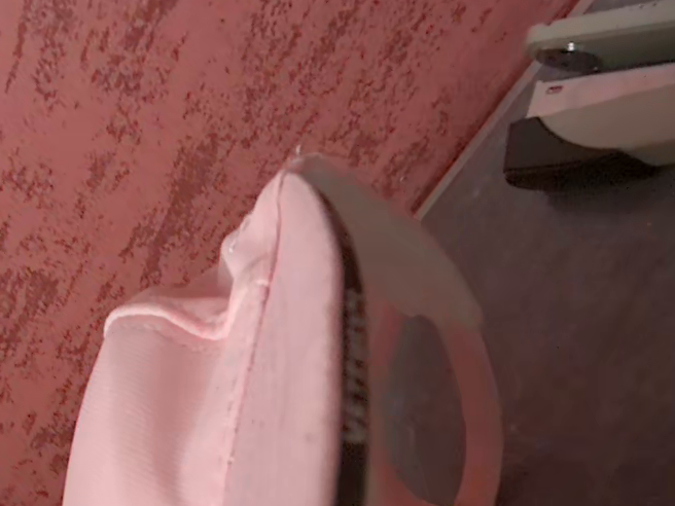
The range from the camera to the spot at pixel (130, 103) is 0.382 m.
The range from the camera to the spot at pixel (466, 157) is 0.419 m.
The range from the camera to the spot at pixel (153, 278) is 0.449 m.
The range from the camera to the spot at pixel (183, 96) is 0.389 m.
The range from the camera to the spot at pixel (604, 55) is 0.326 m.
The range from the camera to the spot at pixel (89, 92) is 0.372 m.
